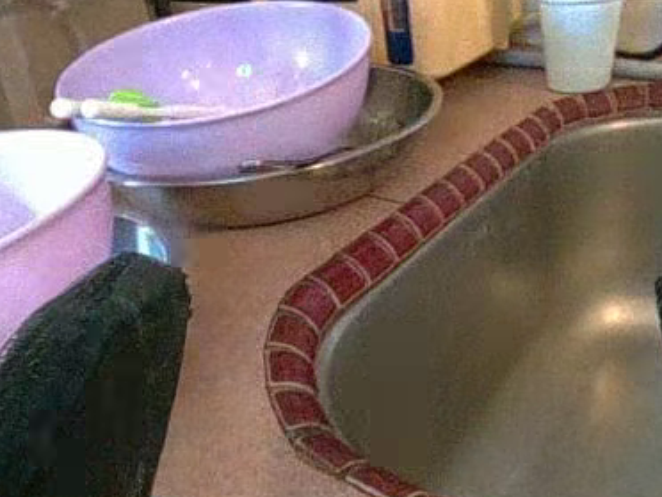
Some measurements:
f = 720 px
In this image, the depth of the spot at <184, 157> is roughly 0.284 meters.
The distance from the camera to the spot at <394, 100> comes out to 0.382 meters.
Of the two, the spot at <424, 180> and the spot at <342, 159>, the one nearest the camera is the spot at <342, 159>.
